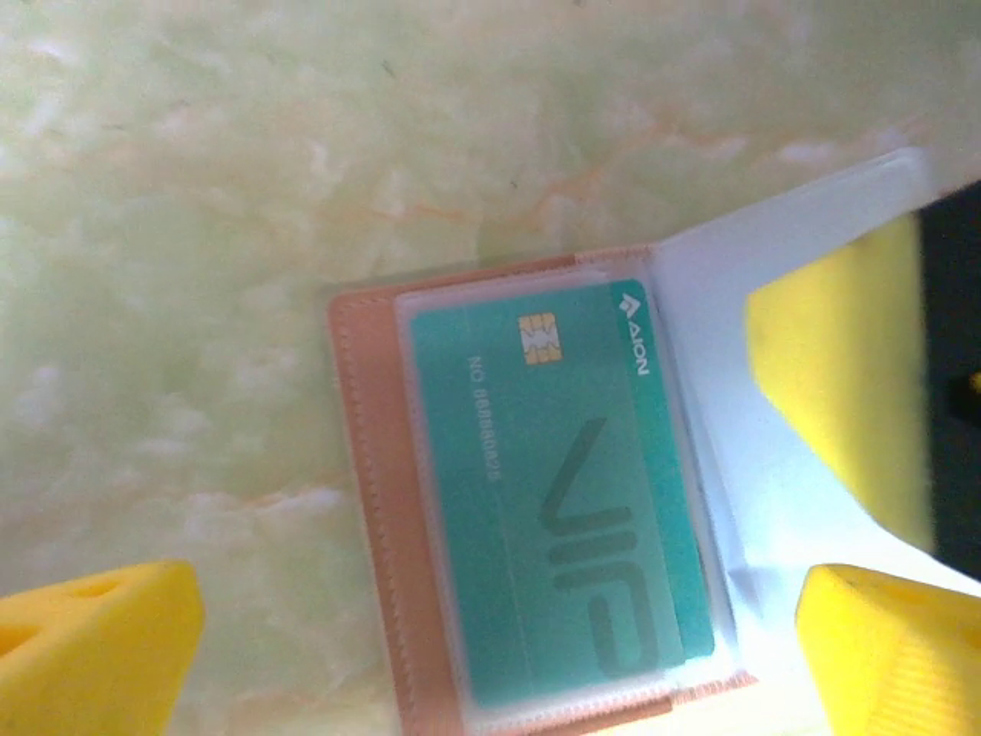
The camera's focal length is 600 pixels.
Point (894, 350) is eight centimetres above the work surface.
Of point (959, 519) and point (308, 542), point (959, 519) is higher.
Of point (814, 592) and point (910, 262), point (910, 262) is higher.
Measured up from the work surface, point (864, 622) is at six centimetres.
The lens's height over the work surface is fourteen centimetres.
